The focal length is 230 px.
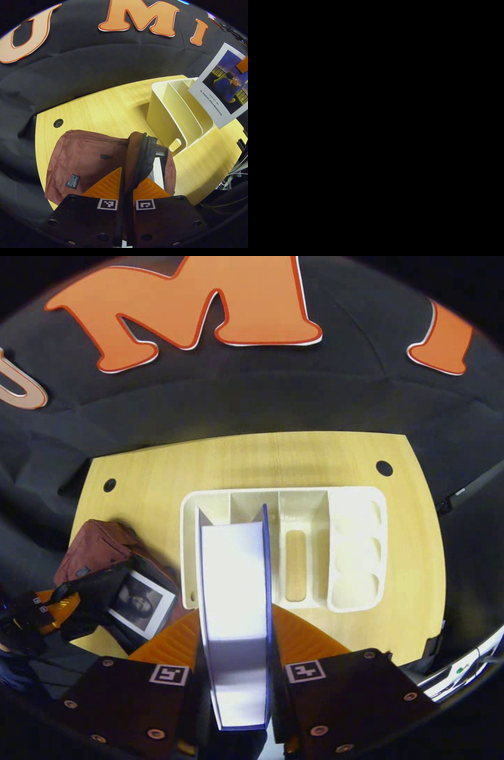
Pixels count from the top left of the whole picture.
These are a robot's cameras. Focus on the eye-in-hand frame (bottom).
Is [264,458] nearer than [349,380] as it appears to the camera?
No

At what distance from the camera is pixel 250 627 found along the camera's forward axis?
104 mm

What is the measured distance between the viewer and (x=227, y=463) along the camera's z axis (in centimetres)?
59.5

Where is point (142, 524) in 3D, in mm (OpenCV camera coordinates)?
(-295, 52, 561)

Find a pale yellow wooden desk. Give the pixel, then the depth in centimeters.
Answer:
(229, 458), 60.0 centimeters

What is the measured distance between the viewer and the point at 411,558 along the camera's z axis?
1.431 feet

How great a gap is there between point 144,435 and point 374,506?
23.29 inches

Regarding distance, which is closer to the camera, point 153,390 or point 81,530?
point 153,390

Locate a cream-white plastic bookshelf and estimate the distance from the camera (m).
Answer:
(351, 550), 0.324 m

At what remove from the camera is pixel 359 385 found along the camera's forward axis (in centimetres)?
32.5

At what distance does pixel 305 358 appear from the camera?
276 millimetres

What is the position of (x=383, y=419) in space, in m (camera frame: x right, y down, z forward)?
(0.326, -0.245, 0.447)

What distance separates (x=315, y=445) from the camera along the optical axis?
0.580 meters

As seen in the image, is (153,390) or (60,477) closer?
(153,390)

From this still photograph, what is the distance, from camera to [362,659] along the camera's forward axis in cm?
6.3

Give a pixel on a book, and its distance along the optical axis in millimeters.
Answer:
(235, 599), 109 millimeters

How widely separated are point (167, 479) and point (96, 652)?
2.100ft

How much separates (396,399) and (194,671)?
53.9 centimetres

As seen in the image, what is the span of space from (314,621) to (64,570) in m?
0.632

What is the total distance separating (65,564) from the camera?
1.381 ft
